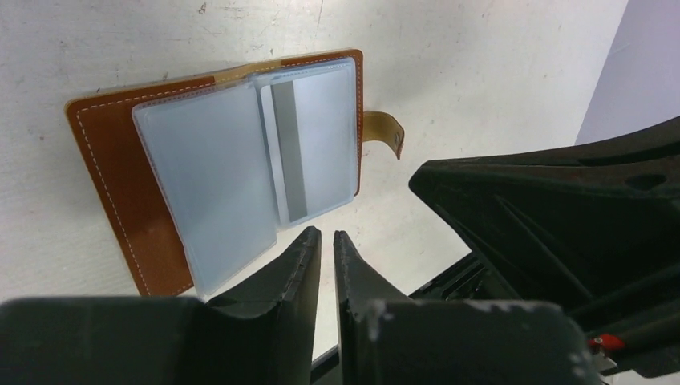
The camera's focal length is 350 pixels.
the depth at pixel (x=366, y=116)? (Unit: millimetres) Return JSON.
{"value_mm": 240}
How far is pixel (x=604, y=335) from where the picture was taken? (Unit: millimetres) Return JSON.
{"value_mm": 117}
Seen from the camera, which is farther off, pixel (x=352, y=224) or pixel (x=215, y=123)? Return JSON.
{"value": "pixel (x=352, y=224)"}
